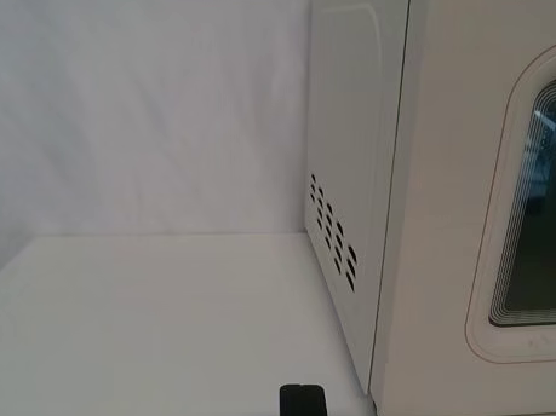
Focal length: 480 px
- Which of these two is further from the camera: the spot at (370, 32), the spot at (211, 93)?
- the spot at (211, 93)
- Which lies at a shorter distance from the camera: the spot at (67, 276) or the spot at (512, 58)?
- the spot at (512, 58)
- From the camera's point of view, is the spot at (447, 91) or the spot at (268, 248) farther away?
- the spot at (268, 248)
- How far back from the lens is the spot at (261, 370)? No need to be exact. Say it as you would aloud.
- three hundred nine millimetres
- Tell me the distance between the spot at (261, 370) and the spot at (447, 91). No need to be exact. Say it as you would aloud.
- two hundred nine millimetres
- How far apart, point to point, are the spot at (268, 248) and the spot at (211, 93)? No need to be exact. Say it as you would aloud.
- one hundred sixty-four millimetres
